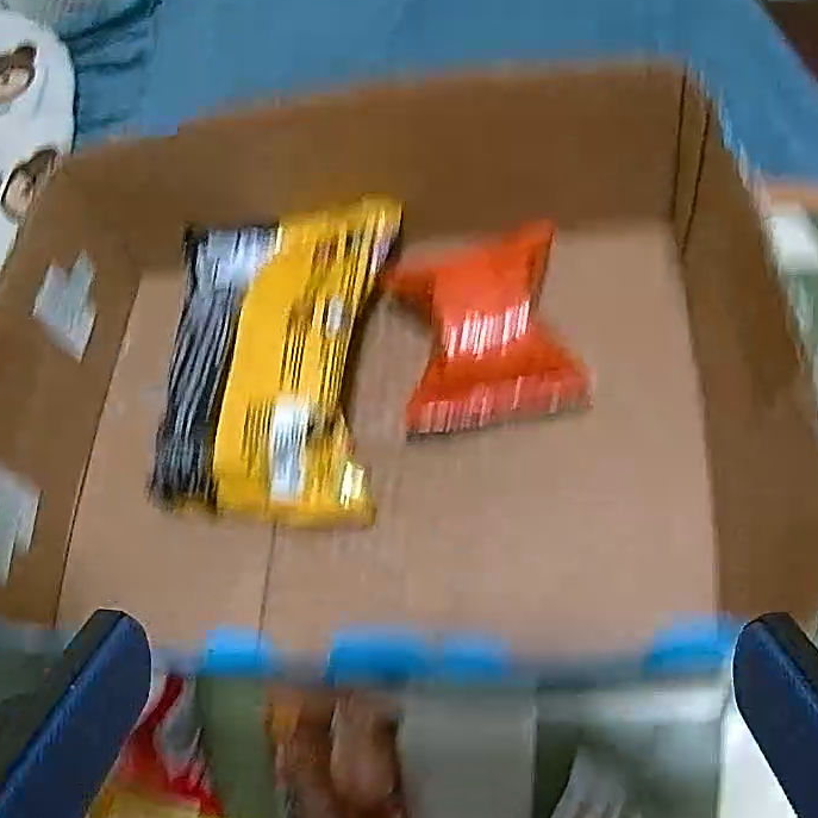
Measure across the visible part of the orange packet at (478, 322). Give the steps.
Real span ≈ 8.5 cm
Edges: (460, 245), (502, 423)
Span in pixels = √((502 − 460)² + (423 − 245)²) = 183 px
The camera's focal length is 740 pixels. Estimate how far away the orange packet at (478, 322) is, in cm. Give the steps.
Distance from the camera = focal length × real span / span in pixels = 740 × 8.5 / 183 = 34.4 cm
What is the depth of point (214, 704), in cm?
30.4
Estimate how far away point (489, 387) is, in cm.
32.8
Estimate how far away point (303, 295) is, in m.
0.346
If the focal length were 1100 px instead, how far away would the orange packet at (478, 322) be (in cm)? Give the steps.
Distance from the camera = focal length × real span / span in pixels = 1100 × 8.5 / 183 = 51.1 cm
